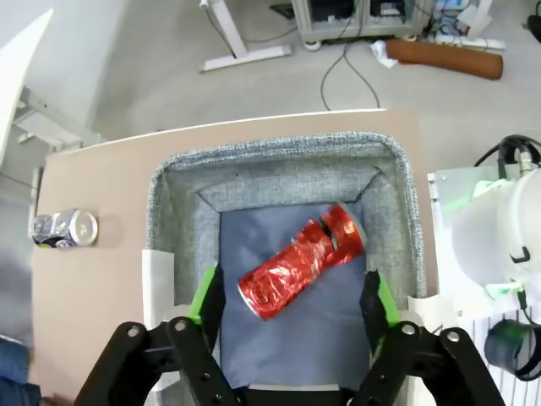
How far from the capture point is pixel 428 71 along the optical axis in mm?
1114

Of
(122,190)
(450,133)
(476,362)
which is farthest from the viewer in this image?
(450,133)

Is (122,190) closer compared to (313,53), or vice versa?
(122,190)

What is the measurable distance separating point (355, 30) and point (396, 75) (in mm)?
275

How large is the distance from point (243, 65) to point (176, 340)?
141.8cm

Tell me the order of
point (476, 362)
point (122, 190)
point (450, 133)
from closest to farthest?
point (476, 362)
point (122, 190)
point (450, 133)

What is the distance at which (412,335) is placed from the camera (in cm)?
9.4

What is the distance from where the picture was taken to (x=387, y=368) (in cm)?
8.1

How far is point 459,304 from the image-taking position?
14.36 inches

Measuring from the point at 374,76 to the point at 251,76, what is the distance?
21.35 inches

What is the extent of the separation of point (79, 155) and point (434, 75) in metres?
1.327

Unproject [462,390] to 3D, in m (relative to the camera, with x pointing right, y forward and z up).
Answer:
(0.060, 0.074, -0.055)

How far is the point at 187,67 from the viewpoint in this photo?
1365 millimetres

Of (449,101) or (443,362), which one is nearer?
(443,362)

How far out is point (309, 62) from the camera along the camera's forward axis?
4.020 feet

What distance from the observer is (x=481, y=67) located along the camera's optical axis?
1.024 metres

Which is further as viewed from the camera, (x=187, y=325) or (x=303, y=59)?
(x=303, y=59)

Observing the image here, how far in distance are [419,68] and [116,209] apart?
4.290ft

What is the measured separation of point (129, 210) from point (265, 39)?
1310 mm

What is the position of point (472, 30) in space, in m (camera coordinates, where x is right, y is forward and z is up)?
(0.943, 1.056, 0.908)

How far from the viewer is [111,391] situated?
72 millimetres

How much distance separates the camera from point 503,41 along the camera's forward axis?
1.073 metres

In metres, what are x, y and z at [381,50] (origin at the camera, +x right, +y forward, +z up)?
(0.464, 1.154, 0.744)
